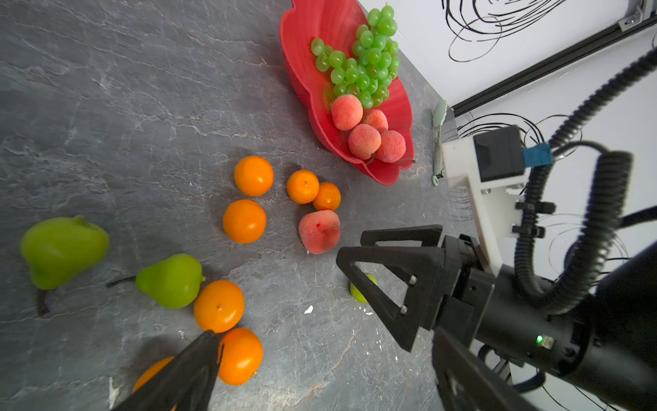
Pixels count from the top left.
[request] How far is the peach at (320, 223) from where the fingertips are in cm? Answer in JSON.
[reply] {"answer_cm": 13.0}
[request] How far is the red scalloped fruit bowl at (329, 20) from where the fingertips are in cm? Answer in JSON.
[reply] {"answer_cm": 35.9}
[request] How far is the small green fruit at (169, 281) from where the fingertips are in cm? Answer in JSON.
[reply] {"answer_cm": 10.2}
